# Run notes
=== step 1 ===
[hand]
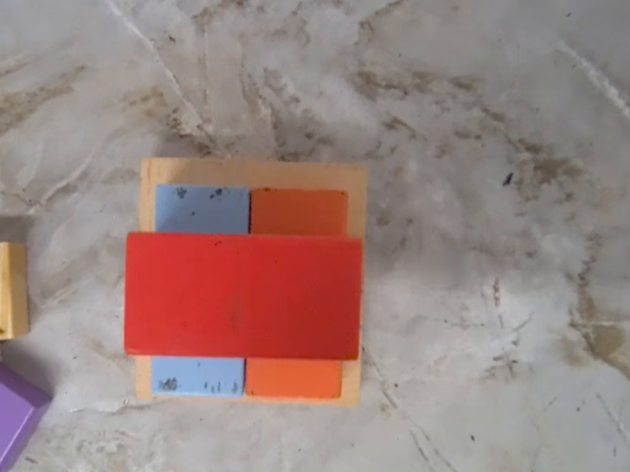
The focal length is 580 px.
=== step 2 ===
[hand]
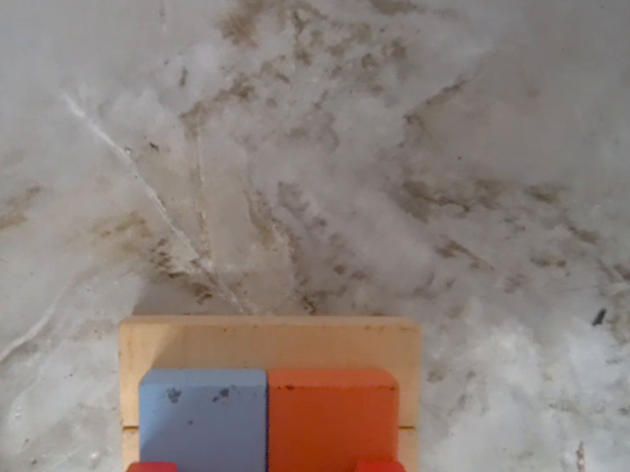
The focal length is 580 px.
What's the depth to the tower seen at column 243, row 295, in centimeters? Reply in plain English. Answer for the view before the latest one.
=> The photo places the tower seen at column 243, row 295 at a depth of 14.3 cm.
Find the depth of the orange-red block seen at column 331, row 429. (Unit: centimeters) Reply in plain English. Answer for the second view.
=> Measured from the camera, the orange-red block seen at column 331, row 429 is 12.7 cm away.
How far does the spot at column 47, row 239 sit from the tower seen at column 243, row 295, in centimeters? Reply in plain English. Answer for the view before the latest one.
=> The distance separating the tower seen at column 243, row 295 and the spot at column 47, row 239 is roughly 9.5 cm.
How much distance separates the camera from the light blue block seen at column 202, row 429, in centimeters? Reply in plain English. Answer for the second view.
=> The distance between the lens and the light blue block seen at column 202, row 429 is 12.5 cm.
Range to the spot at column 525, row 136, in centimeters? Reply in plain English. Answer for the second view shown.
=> From where the picture was taken, the spot at column 525, row 136 is about 16.3 cm away.
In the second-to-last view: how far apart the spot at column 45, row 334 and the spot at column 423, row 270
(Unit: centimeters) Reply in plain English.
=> In the real scene, the spot at column 45, row 334 and the spot at column 423, row 270 are separated by 13.6 cm, point to point.
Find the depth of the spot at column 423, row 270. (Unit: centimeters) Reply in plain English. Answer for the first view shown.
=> The depth at the spot at column 423, row 270 is 21.2 cm.
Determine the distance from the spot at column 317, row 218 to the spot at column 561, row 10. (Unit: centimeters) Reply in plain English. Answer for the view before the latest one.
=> The direct distance between the spot at column 317, row 218 and the spot at column 561, row 10 works out to 11.9 cm.
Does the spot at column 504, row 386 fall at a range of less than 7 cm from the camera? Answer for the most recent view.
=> no
